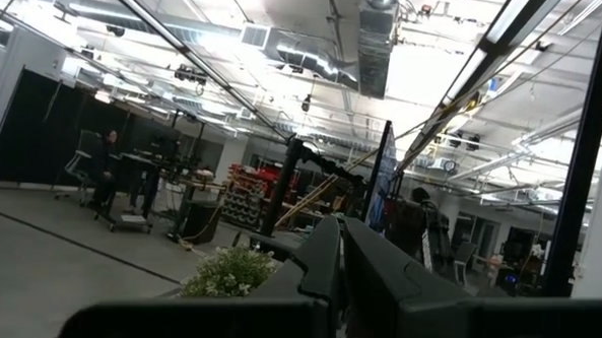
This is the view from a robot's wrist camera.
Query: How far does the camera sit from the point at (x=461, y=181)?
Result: roughly 4759 millimetres
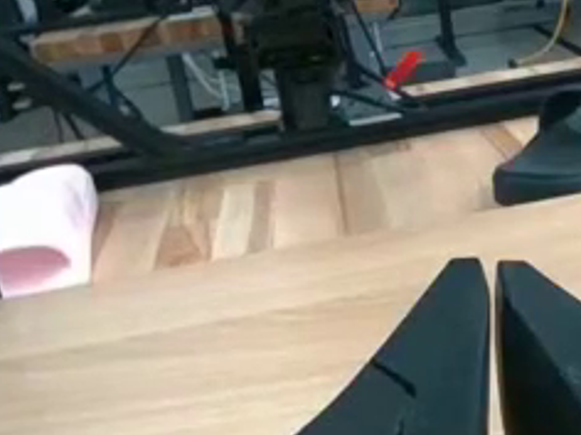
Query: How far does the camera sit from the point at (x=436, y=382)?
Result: roughly 70 millimetres
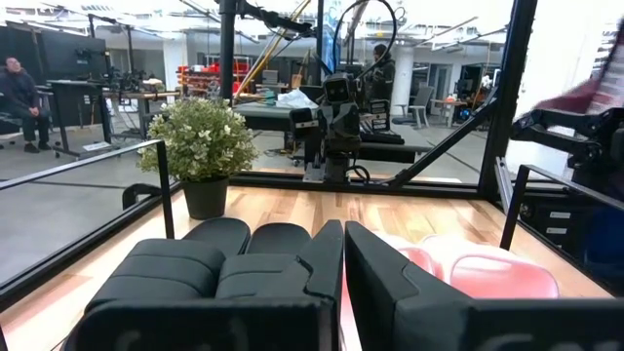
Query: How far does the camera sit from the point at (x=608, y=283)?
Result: roughly 446 millimetres
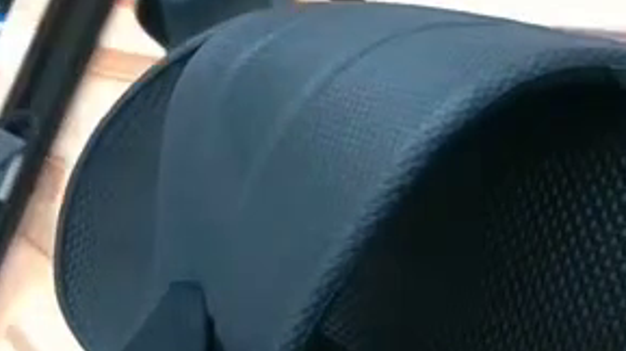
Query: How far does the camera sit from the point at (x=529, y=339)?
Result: roughly 125 millimetres
